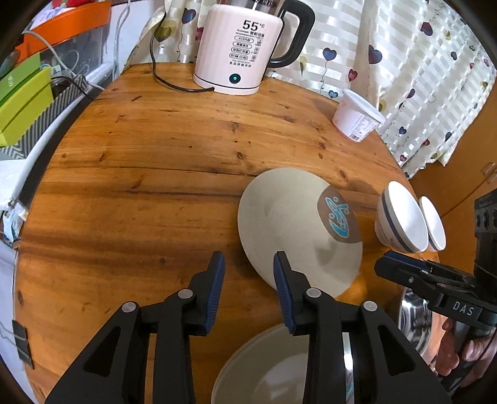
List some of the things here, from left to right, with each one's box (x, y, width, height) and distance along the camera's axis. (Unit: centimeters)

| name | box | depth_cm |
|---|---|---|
| beige round plate | [238, 168, 124, 129] | 20.2 |
| white plastic cup | [332, 89, 53, 53] | 32.1 |
| white bowl | [375, 181, 54, 72] | 17.4 |

